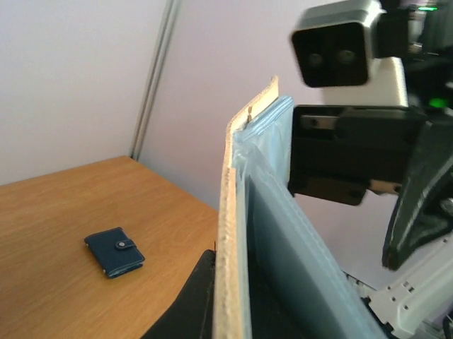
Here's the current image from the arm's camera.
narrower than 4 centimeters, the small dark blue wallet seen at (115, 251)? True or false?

false

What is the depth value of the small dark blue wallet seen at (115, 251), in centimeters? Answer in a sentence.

In this image, the depth of the small dark blue wallet seen at (115, 251) is roughly 53.3 centimeters.

